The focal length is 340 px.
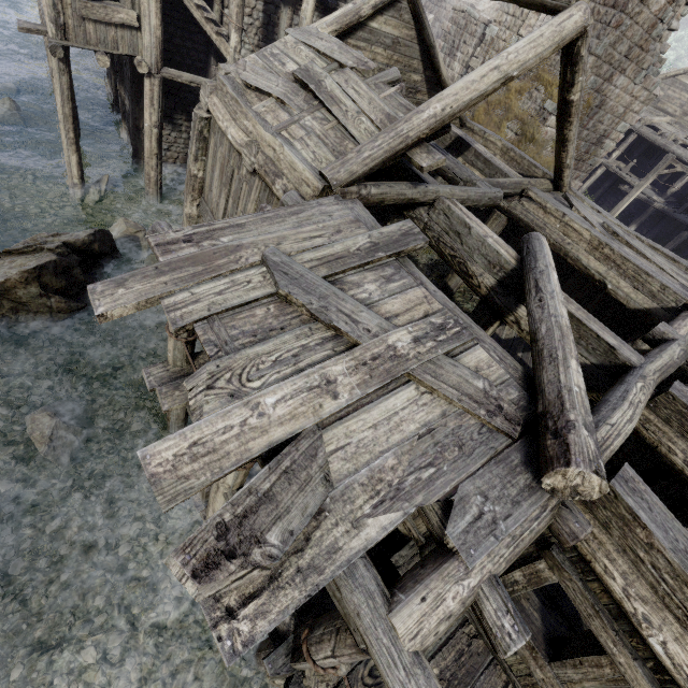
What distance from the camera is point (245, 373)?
3104mm

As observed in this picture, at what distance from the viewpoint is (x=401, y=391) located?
3334 mm

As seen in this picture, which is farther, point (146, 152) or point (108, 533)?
point (146, 152)

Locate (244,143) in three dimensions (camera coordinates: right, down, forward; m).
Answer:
(-1.92, -3.87, 6.64)

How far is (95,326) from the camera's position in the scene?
9.03 m

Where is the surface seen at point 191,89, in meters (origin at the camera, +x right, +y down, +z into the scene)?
(-5.71, -9.54, 12.91)

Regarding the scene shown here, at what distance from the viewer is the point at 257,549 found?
2143 mm

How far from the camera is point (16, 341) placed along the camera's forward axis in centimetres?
821

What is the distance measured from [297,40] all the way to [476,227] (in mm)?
5745

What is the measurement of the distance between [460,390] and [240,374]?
210 cm

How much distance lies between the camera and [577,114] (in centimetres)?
747

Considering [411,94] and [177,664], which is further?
[411,94]

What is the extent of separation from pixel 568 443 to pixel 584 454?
0.41 feet

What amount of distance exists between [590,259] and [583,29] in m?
4.48

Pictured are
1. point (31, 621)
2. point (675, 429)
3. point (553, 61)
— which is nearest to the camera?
point (675, 429)

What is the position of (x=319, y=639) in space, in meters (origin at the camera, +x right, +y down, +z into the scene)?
(-0.24, 2.92, 3.40)

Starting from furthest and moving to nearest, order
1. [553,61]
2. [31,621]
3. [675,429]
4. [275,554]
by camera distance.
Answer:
[553,61] > [31,621] > [675,429] > [275,554]

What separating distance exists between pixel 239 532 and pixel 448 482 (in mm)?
1710

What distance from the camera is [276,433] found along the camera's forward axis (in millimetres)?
2838

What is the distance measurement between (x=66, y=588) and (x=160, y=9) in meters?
13.8

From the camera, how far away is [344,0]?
1307 centimetres

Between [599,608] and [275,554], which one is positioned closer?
[275,554]

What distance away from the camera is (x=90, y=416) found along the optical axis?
7586mm
